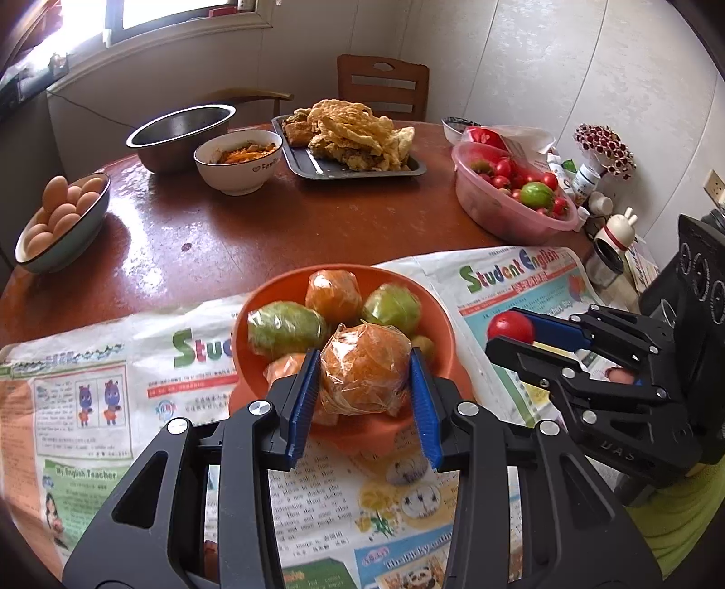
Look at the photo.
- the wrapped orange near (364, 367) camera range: 10 cm
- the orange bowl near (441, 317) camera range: 21 cm
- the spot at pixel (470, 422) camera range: 7 cm
